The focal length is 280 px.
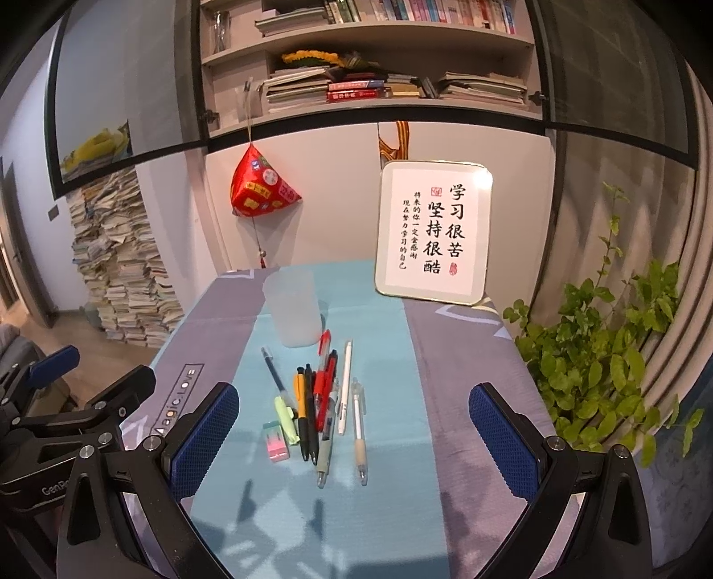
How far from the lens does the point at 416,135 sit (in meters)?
0.606

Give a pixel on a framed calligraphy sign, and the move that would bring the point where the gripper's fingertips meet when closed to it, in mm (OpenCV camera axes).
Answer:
(432, 232), offset (130, -157, 304)

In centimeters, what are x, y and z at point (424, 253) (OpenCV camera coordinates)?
(11.8, -8.5, 44.4)

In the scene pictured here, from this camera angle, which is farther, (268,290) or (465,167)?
(465,167)

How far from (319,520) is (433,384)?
0.669ft

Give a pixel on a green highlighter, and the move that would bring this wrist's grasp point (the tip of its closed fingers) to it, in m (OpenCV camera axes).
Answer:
(286, 419), offset (-0.076, 0.091, 0.151)

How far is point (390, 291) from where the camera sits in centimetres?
47.6

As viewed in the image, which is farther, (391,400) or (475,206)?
(475,206)

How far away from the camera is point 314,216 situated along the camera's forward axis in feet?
2.487

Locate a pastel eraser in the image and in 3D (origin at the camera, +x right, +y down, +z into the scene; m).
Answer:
(276, 441), at (-0.082, 0.144, 0.256)

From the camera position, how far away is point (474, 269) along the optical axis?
418 mm

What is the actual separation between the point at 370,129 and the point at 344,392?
2.075 ft

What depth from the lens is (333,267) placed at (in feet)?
1.952

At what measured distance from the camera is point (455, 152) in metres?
0.619

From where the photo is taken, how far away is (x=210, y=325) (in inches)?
17.84

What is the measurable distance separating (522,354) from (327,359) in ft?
1.692

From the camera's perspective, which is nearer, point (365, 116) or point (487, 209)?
point (487, 209)

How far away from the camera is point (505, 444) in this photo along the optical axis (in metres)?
0.073

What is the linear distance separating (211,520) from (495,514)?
271 mm

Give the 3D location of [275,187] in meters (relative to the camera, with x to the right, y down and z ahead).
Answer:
(-0.202, -0.299, 0.634)

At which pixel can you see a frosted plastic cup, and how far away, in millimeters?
[292,307], 354 millimeters

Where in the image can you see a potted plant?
[602, 348]

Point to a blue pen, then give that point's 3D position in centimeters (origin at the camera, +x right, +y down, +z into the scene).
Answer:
(274, 372), at (-10.7, 9.1, 35.1)
